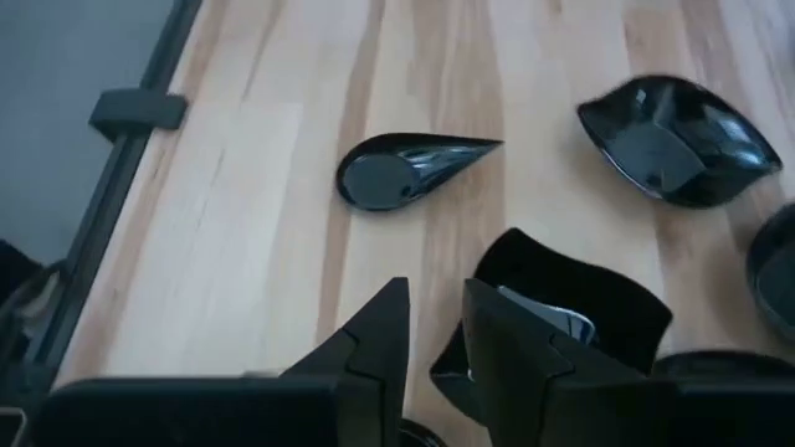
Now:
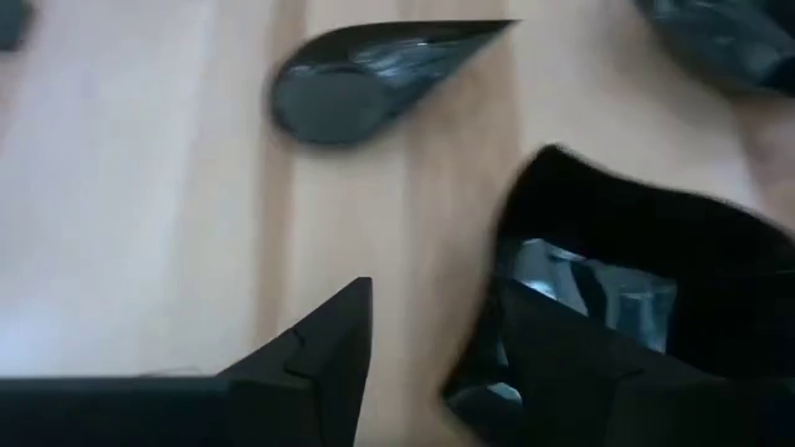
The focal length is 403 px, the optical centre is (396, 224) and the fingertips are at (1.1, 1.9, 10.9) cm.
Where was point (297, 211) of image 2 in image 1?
[350, 254]
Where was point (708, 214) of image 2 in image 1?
[605, 280]
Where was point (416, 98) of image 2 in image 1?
[435, 186]
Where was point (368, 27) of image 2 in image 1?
[408, 135]
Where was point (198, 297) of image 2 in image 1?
[281, 304]
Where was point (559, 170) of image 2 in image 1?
[519, 244]
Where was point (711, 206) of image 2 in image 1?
[610, 275]
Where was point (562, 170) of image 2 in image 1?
[520, 244]
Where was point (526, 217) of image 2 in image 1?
[496, 271]
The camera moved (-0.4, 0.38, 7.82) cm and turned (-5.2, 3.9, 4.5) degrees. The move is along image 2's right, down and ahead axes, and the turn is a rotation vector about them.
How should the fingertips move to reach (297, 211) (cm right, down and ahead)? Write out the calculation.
Match in image 1: (350, 254)
Lens distortion: small
Corrected for the turn = (350, 254) rotated by (5.2, -3.9, -4.5) degrees = (323, 222)
Disparity in x = 323 - 297 = 26 px
Pixels from centre = 323 - 396 = -73 px
Depth = (focal length × move right - pixels from centre × move ahead) / disparity = (403 × (-0.4) - (-73) × 7.82) / 26 = (-161.2 - (-570.86)) / 26 = 409.66 / 26 = 15.8 cm
Right of the camera = (x - centre x) × depth / focal length = (297 - 396) × 15.8 / 403 = -3.9 cm
Down from the camera = (y - centre y) × depth / focal length = (211 - 224) × 15.8 / 403 = -0.5 cm
From the fingertips = (right, down, depth) - fingertips = (-3.9, -0.5, 15.8) - (1.1, 1.9, 10.9) = (-5.0, -2.4, 4.9) cm
Between the fingers? no
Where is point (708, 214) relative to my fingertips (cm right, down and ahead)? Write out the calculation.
Match in image 1: (605, 280)
Lens distortion: small
Corrected for the turn = (605, 280) rotated by (5.2, -3.9, -4.5) degrees = (572, 227)
Disparity in x = 572 - 708 = -136 px
Pixels from centre = 572 - 396 = 176 px
Depth = (focal length × move right - pixels from centre × move ahead) / disparity = (403 × (-0.4) - 176 × 7.82) / (-136) = (-161.2 - 1376.32) / (-136) = -1537.52 / (-136) = 11.3 cm
Right of the camera ≈ 8.9 cm
Down from the camera ≈ -0.3 cm
From the fingertips = (right, down, depth) - fingertips = (8.9, -0.3, 11.3) - (1.1, 1.9, 10.9) = (7.8, -2.2, 0.4) cm
Between the fingers? no
